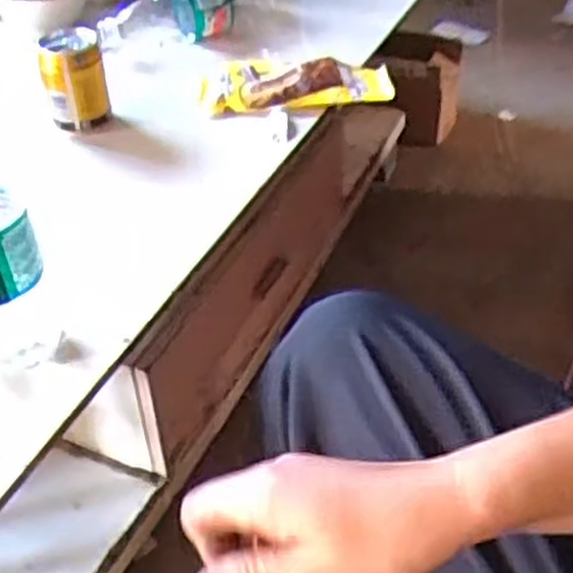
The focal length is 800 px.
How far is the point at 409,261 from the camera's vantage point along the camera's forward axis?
4.274 ft

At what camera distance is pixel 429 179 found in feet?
4.846

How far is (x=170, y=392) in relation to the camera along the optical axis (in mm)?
927

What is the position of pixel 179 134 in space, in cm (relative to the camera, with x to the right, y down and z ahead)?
(-11.1, -15.8, 81.7)

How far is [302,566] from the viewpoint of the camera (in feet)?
1.134

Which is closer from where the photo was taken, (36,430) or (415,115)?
(36,430)

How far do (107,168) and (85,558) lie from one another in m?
0.405

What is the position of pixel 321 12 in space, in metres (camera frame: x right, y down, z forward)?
(0.047, -0.368, 1.061)

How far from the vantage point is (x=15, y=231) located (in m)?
0.495

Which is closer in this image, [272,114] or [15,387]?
[15,387]

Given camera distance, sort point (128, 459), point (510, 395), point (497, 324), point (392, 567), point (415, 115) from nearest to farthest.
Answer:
1. point (392, 567)
2. point (510, 395)
3. point (128, 459)
4. point (497, 324)
5. point (415, 115)

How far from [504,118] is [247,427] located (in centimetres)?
89.7

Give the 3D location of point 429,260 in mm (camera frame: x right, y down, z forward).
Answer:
(233, -42, 1303)

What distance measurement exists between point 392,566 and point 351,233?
0.989 meters

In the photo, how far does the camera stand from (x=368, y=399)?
51.2 centimetres

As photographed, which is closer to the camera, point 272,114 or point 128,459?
point 272,114

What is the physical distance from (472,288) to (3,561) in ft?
2.567

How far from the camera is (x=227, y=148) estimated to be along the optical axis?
2.598 ft

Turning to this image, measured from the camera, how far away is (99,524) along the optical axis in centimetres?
86.4

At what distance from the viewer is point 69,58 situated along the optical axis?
760 millimetres

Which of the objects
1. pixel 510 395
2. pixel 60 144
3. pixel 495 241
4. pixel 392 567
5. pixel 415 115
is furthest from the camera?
pixel 415 115

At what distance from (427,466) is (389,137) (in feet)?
3.673

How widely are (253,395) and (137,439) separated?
9.22 inches
